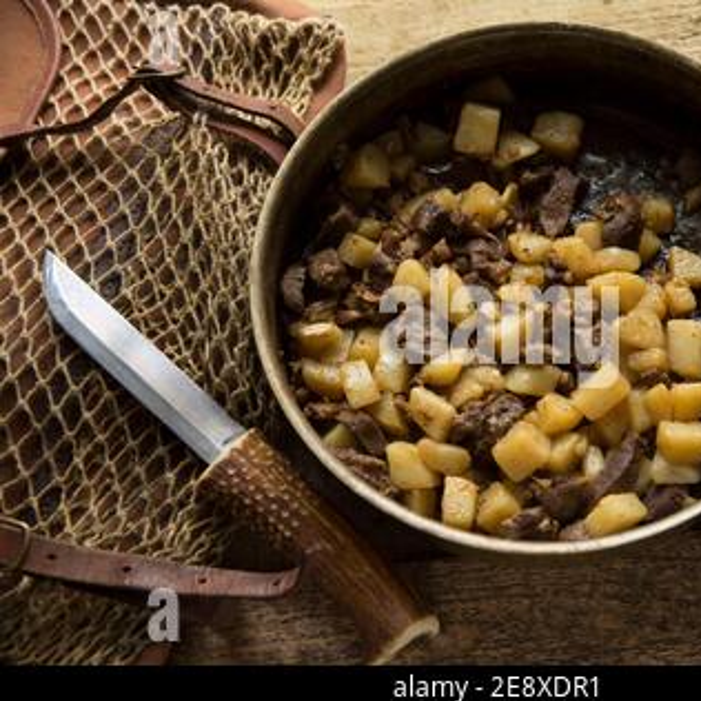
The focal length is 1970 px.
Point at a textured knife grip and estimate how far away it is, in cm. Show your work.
Pixel: (320, 544)
Opposite edges: (227, 451), (413, 639)
Apparent size = sqrt((413 - 227)^2 + (639 - 451)^2) = 264 px
True size ≈ 11.6 cm
Distance from the camera = focal length * true size / apparent size = 1970 * 11.6 / 264 = 86.6 cm
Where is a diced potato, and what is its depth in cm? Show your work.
Pixel: (615, 513)
Opposite edges: (586, 526), (644, 504)
Apparent size = sqrt((644 - 586)^2 + (526 - 504)^2) = 62 px
True size ≈ 2.6 cm
Distance from the camera = focal length * true size / apparent size = 1970 * 2.6 / 62 = 82.6 cm
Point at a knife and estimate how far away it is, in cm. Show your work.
Pixel: (242, 469)
Opposite edges: (47, 273), (415, 637)
Apparent size = sqrt((415 - 47)^2 + (637 - 273)^2) = 518 px
True size ≈ 22.5 cm
Distance from the camera = focal length * true size / apparent size = 1970 * 22.5 / 518 = 85.6 cm
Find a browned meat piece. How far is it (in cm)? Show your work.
Pixel: (486, 424)
Opposite edges: (462, 444), (517, 398)
Apparent size = sqrt((517 - 462)^2 + (444 - 398)^2) = 72 px
True size ≈ 3.1 cm
Distance from the camera = focal length * true size / apparent size = 1970 * 3.1 / 72 = 84.8 cm
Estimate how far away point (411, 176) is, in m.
0.910
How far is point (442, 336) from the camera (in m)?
0.872
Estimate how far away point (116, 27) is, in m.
0.915
